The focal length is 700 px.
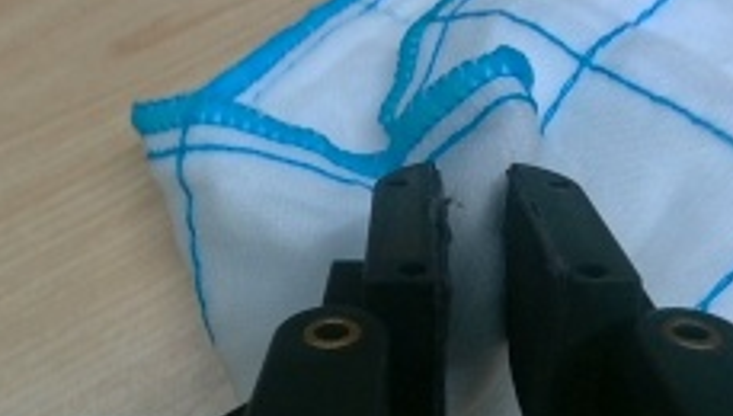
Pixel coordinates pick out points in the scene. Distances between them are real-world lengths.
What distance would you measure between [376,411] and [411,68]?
115 mm

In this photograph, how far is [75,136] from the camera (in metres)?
0.173

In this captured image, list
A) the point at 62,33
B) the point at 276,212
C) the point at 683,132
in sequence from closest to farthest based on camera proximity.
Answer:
the point at 276,212 < the point at 683,132 < the point at 62,33

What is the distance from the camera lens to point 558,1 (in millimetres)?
162

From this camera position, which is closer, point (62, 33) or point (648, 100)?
point (648, 100)

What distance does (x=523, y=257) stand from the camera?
0.091 metres

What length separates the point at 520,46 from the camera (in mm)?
151

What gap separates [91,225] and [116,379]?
0.123 ft

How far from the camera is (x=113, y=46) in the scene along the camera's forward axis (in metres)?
0.187

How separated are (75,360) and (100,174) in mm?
45

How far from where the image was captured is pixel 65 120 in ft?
0.579

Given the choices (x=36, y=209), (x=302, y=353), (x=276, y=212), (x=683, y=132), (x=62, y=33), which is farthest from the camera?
(x=62, y=33)

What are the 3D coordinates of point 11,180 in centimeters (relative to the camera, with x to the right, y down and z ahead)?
(-8.3, -0.6, 16.8)

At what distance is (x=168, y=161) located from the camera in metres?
0.137

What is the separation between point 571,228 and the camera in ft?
0.280

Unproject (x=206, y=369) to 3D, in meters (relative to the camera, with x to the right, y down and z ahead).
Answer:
(-0.032, 0.032, 0.140)

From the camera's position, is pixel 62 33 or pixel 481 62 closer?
pixel 481 62

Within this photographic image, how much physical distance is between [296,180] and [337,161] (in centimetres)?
2.0

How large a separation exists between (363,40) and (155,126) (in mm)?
62

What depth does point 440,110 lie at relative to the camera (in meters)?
0.130

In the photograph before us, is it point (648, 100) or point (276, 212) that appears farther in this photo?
point (648, 100)

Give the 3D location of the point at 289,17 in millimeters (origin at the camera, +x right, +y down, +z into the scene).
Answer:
(-20, -51, 187)

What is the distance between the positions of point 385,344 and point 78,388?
95 mm
